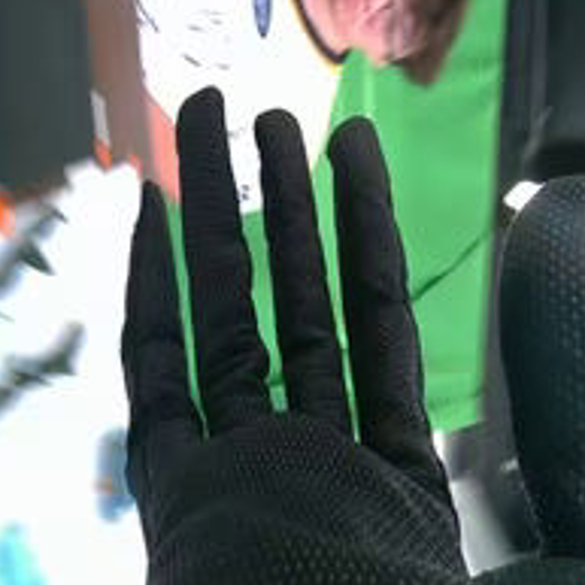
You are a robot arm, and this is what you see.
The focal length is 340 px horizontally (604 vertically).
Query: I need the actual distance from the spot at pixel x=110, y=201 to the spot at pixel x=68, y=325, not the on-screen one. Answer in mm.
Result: Just about 97mm.
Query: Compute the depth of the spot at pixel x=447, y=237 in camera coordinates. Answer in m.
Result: 1.54m or so.
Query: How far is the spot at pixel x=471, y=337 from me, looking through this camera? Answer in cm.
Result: It's 162cm away.
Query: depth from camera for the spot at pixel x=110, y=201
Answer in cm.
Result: It's 32cm away.
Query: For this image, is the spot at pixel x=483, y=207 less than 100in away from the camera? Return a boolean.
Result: True
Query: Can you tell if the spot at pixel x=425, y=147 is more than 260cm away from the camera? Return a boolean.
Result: False
